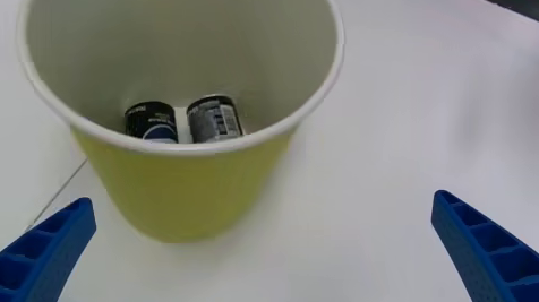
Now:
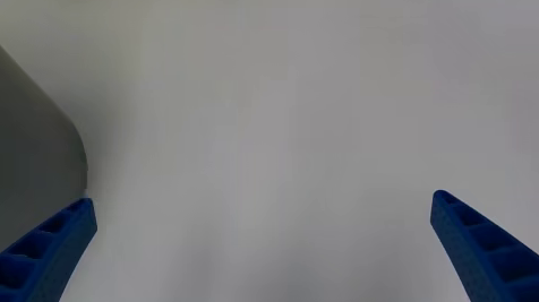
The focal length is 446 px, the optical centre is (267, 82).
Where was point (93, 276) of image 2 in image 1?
out of view
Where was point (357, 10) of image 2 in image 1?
out of view
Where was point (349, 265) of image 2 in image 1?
out of view
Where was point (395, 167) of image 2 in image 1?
out of view
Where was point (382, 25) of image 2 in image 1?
out of view
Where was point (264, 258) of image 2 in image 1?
out of view
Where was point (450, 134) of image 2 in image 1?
out of view
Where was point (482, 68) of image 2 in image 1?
out of view
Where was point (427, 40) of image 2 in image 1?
out of view
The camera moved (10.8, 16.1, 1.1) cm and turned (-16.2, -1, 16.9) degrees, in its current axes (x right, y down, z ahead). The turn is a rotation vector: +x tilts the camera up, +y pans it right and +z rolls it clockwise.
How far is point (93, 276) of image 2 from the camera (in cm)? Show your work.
Match in image 1: out of view, so can't triangulate
Depth ≈ 33.3 cm
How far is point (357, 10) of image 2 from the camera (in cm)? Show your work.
Match in image 1: out of view, so can't triangulate
Depth ≈ 41.2 cm
